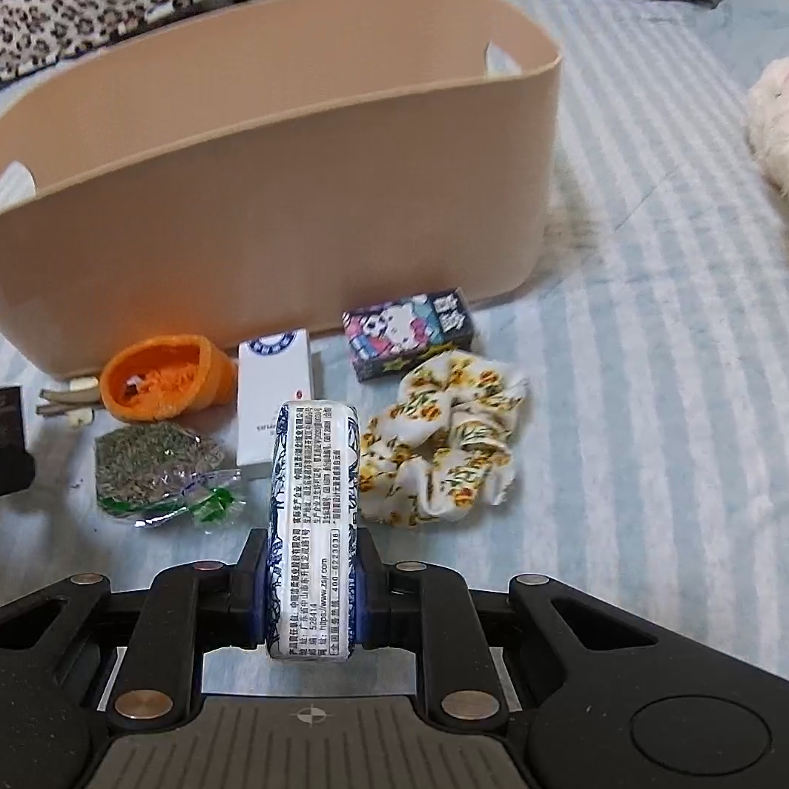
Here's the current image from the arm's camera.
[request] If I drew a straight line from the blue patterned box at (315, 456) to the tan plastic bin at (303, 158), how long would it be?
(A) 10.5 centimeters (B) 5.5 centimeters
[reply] A
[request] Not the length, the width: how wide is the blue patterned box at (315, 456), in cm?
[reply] 1.8 centimeters
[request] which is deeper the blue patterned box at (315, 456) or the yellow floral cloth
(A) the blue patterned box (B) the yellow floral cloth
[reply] B
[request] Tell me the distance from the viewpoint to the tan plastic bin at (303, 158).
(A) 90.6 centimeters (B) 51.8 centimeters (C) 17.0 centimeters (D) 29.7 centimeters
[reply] C
